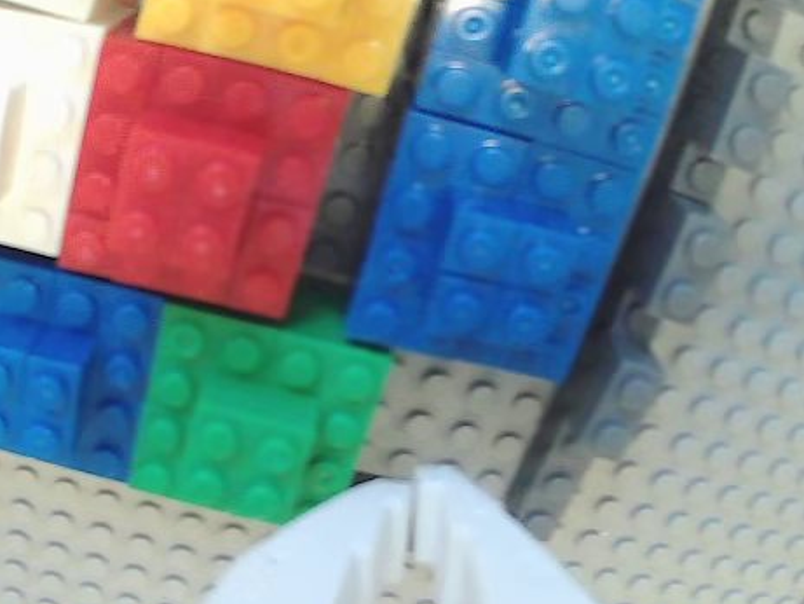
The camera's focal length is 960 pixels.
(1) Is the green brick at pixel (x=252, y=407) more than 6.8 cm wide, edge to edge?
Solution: no
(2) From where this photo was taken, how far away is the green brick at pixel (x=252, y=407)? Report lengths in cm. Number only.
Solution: 12.2
